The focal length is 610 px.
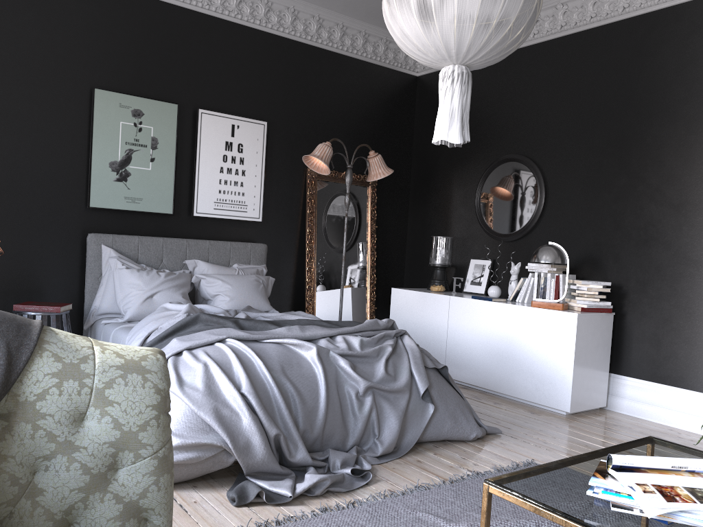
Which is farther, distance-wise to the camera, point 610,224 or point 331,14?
point 331,14

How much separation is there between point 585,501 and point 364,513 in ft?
4.49

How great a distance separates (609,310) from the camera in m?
5.30

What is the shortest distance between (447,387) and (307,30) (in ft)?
14.2

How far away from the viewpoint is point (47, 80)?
522cm

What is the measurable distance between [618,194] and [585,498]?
420 cm

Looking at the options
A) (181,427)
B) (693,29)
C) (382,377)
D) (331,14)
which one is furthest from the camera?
(331,14)

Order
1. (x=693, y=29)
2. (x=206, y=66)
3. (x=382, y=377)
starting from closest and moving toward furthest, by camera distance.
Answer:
(x=382, y=377), (x=693, y=29), (x=206, y=66)

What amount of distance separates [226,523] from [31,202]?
3685mm

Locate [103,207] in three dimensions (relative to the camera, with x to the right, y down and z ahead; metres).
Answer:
(-2.25, -0.62, 5.52)

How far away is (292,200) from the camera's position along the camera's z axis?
6733 mm

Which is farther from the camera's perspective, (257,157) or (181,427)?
(257,157)

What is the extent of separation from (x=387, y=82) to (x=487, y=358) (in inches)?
143

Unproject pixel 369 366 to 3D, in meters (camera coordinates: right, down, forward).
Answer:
(0.12, 0.61, 4.05)

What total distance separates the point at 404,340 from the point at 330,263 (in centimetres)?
270

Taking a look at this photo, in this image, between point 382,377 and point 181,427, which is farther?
point 382,377

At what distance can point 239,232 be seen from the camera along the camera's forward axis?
6.39 meters

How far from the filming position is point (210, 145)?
6.07 m

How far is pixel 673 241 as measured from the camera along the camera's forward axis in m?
5.10

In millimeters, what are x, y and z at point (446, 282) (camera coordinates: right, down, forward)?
(1090, 77, 6977)

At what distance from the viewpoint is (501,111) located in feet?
21.6

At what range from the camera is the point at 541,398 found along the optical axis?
5332 millimetres

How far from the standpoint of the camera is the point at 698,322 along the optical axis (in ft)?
16.1
